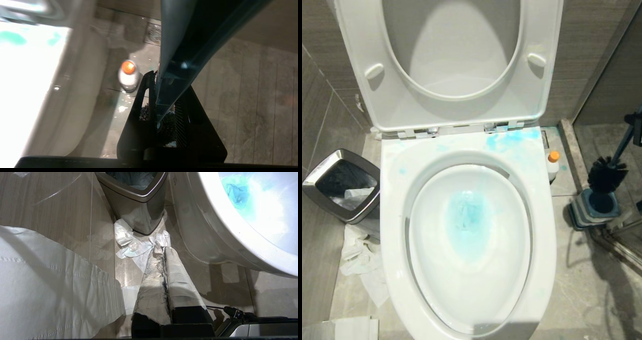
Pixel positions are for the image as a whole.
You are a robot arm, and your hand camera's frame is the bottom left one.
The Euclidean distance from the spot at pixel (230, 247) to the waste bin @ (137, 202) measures 13 in.
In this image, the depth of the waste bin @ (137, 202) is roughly 20 in.
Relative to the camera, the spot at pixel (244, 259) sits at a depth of 11 in.
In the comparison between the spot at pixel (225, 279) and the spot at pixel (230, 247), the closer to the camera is the spot at pixel (230, 247).
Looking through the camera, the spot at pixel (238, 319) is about 17 in away.
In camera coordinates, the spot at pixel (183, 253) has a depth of 29 in.
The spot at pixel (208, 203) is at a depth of 10 in.
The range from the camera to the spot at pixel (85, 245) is 17 in.
